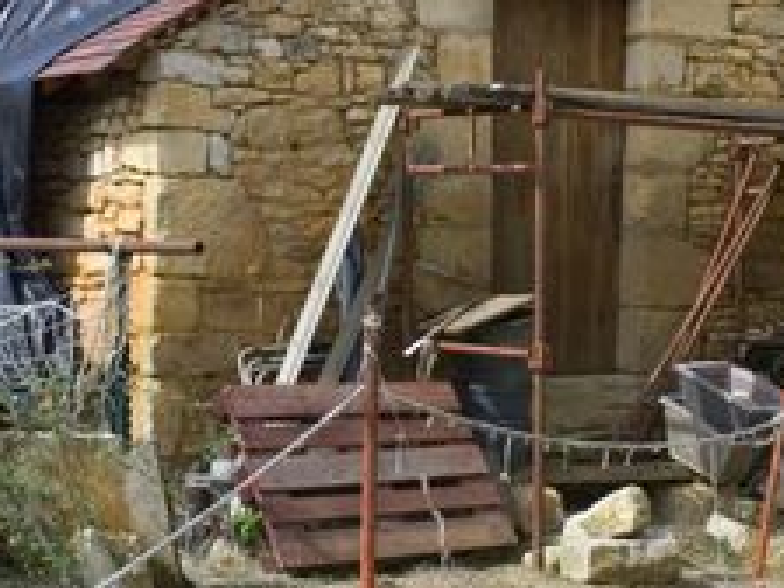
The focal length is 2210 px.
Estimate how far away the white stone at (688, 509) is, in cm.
1105.5
